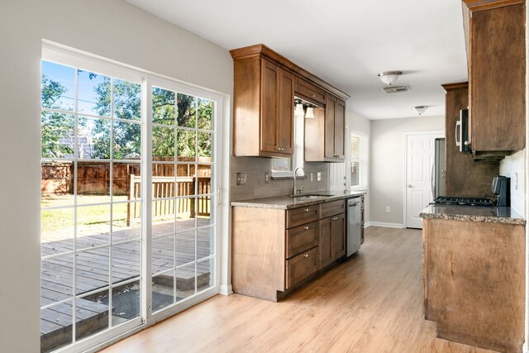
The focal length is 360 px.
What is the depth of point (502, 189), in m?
3.244
